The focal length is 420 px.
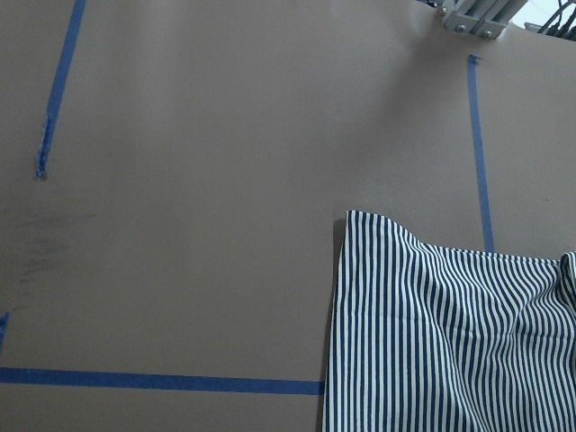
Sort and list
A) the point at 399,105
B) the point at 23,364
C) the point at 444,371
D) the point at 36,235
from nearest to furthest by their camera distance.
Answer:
the point at 23,364 < the point at 36,235 < the point at 444,371 < the point at 399,105

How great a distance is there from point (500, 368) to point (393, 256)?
132 millimetres

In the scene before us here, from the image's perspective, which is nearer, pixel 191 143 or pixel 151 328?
pixel 151 328

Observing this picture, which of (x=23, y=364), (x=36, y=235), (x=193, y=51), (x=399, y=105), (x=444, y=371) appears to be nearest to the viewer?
(x=23, y=364)

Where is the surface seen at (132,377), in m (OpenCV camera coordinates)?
(-0.113, 0.115, 0.302)

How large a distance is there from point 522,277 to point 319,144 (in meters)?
0.226

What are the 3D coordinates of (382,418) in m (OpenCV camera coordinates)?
(0.074, 0.156, 0.327)

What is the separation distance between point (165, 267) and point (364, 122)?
230mm

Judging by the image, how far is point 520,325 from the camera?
37.2 cm

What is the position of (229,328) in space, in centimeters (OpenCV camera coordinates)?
(-4.6, 8.6, 32.6)

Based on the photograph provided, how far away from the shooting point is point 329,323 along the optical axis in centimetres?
34.3

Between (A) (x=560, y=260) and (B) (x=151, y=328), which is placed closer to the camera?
(B) (x=151, y=328)

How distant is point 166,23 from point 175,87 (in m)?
0.070

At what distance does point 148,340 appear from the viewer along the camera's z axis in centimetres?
31.2

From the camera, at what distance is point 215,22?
1.338 ft

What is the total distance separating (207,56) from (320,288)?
0.786 ft

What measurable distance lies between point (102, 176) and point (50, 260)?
0.076m

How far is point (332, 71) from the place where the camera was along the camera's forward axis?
418mm

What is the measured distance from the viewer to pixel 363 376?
0.334 metres

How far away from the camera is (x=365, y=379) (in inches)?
13.09

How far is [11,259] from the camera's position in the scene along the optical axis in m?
0.309

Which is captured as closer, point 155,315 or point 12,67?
point 155,315

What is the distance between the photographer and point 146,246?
33.2 centimetres
